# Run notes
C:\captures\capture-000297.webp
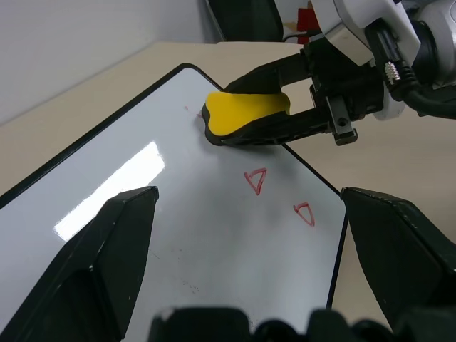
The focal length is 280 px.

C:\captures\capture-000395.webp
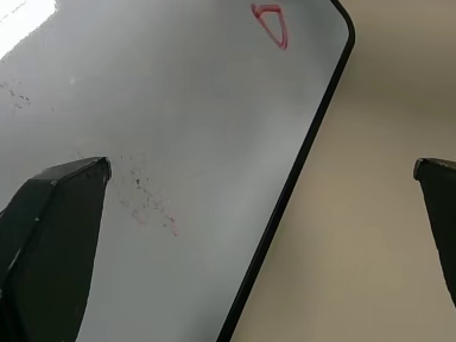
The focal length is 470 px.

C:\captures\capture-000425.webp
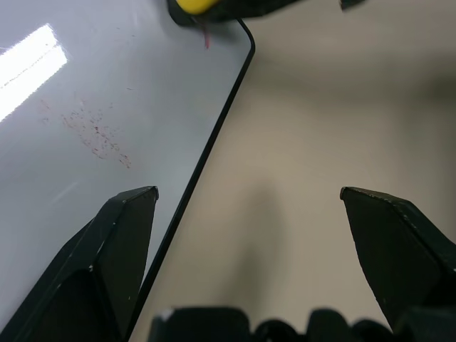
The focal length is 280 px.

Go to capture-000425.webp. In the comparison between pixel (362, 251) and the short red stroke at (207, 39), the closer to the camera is pixel (362, 251).
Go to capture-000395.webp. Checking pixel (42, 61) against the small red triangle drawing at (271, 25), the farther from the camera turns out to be the small red triangle drawing at (271, 25).
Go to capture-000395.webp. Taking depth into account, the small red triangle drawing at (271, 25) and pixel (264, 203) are 3.0 in apart.
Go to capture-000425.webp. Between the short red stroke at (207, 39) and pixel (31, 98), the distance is 4.4 in.
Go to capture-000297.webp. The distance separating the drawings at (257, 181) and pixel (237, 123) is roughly 1.8 in.
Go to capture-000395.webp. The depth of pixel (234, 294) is 7.3 in.
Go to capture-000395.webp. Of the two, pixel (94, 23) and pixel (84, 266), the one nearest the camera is pixel (84, 266).
